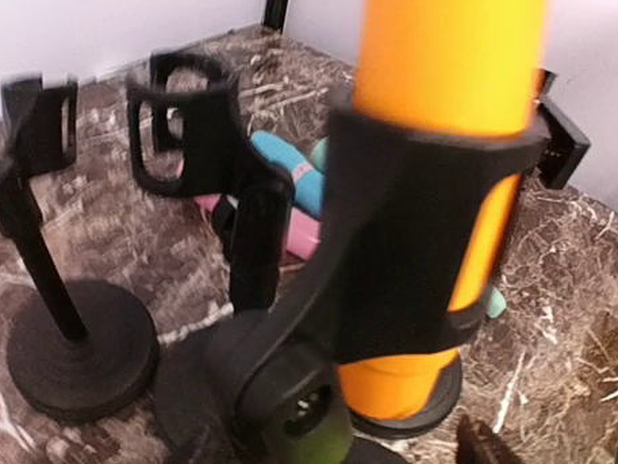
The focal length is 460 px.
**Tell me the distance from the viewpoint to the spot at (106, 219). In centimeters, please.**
38.5

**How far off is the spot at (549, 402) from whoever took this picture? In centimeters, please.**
32.4

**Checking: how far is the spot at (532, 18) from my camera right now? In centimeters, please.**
6.1

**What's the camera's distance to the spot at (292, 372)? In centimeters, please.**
7.1

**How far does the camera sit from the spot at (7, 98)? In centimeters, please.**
18.3

